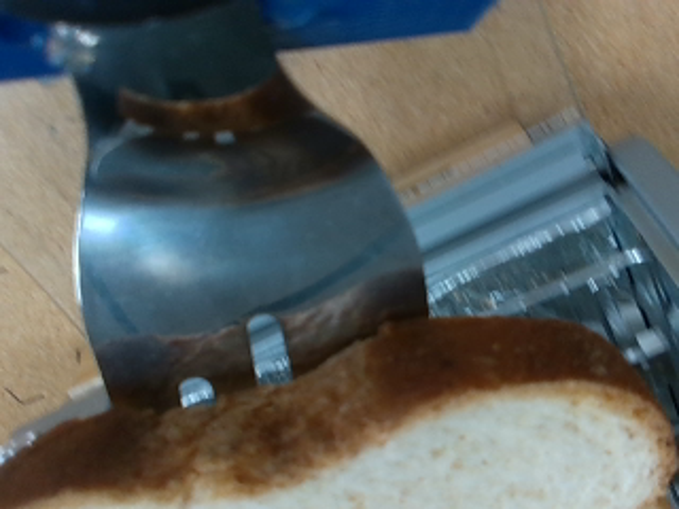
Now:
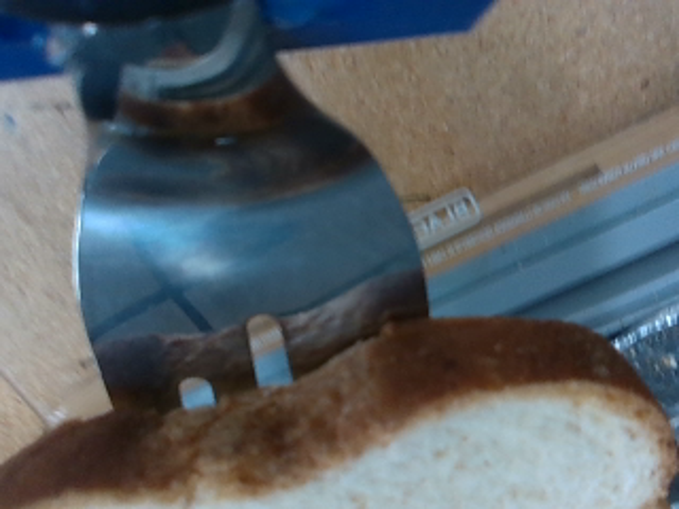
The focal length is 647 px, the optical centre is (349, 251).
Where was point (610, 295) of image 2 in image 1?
[439, 257]
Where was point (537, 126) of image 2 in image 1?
[417, 141]
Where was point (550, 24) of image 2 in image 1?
[420, 76]
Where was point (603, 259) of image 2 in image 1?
[437, 234]
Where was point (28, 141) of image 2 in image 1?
[70, 147]
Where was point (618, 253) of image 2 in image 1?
[446, 231]
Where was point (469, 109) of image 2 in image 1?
[370, 129]
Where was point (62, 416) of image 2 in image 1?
hidden
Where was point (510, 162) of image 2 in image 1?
[400, 165]
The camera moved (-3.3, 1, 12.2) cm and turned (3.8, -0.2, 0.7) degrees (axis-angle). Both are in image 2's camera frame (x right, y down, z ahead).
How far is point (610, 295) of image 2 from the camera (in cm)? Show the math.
In image 1: (439, 257)
Lens distortion: small
Corrected for the turn = (439, 257) rotated by (-3.8, 0.2, -0.7) degrees = (442, 299)
Shift in x = 442 - 610 = -168 px
Pixels from centre = 442 - 349 = 93 px
Depth = (focal length * move right - pixels from centre * move ahead) / shift = (647 * (-3.3) - 93 * 12.2) / (-168) = (-2135.1 - 1134.6) / (-168) = -3269.7 / (-168) = 19.5 cm
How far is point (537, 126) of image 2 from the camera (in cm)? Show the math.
In image 1: (417, 141)
Lens distortion: small
Corrected for the turn = (417, 141) rotated by (-3.8, 0.2, -0.7) degrees = (418, 184)
Shift in x = 418 - 537 = -119 px
Pixels from centre = 418 - 349 = 69 px
Depth = (focal length * move right - pixels from centre * move ahead) / shift = (647 * (-3.3) - 69 * 12.2) / (-119) = (-2135.1 - 841.8) / (-119) = -2976.9 / (-119) = 25.0 cm
